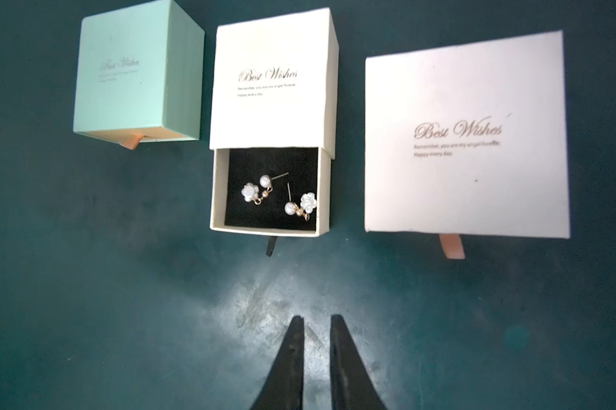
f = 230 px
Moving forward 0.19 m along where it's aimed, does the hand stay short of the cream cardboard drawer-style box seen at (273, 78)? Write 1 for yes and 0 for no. 0
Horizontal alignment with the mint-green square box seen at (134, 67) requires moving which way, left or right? left
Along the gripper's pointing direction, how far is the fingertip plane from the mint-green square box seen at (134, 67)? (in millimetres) 143
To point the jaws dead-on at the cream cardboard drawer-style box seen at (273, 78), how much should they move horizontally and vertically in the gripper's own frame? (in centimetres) left by 2.7 and up by 8.7
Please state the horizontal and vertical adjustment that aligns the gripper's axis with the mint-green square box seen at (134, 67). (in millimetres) left by 140 and up by 94
